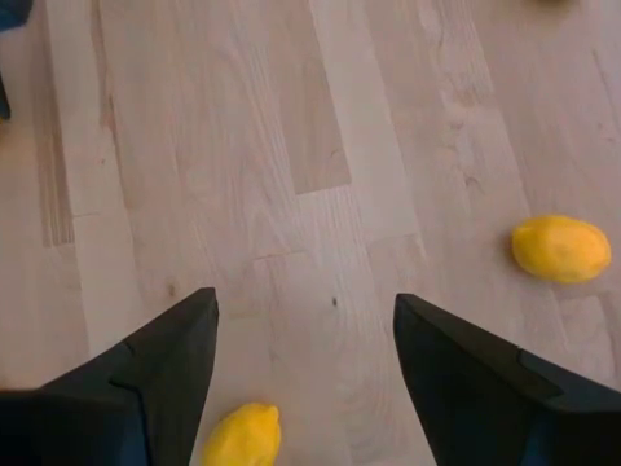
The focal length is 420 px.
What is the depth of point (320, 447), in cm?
31.6
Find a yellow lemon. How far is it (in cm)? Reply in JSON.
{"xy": [560, 245], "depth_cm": 29.7}
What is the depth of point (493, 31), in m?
0.370
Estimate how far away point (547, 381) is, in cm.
6.4
